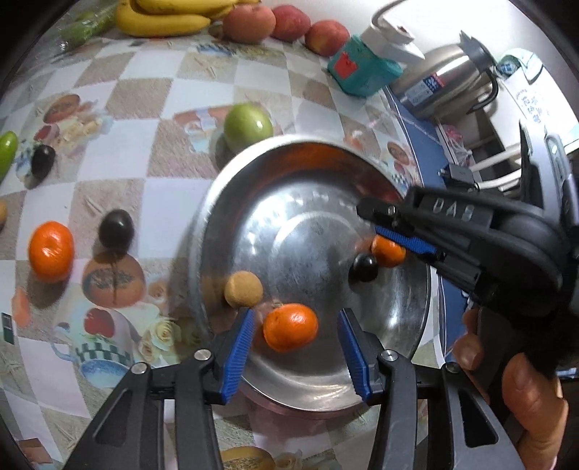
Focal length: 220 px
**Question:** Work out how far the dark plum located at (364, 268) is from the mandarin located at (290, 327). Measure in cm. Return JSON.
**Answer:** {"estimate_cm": 9.0}

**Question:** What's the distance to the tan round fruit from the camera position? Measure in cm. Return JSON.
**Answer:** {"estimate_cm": 13.8}

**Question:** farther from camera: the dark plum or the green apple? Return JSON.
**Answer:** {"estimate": "dark plum"}

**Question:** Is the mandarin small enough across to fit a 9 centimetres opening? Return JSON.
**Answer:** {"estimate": true}

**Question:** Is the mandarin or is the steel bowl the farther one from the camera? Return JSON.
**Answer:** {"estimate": "steel bowl"}

